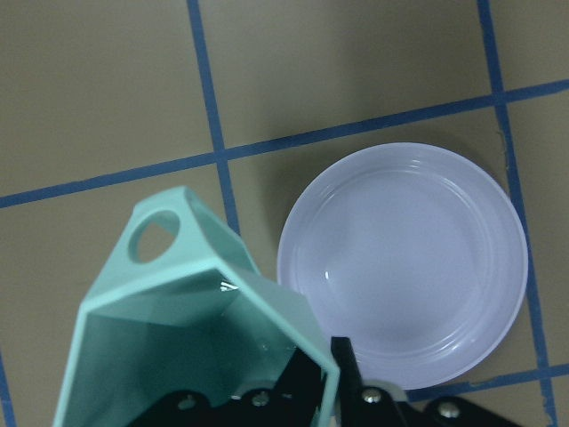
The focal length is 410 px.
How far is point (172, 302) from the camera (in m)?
0.206
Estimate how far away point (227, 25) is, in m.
0.349
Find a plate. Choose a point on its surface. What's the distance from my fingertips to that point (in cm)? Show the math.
Where the fingertips would meet: pixel (318, 362), depth: about 16.0 cm
Plate: pixel (404, 248), depth: about 35.1 cm
Forward = object depth - fingertip depth = 35.1 - 16.0 = 19.1 cm
Right of the fingertips: about 8.7 cm
Down from the fingertips: about -2.8 cm
Total distance = sqrt(forward^2 + right^2 + down^2) = sqrt(19.1^2 + 8.7^2 + (-2.8)^2) = 21.2 cm
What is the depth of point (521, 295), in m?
0.331
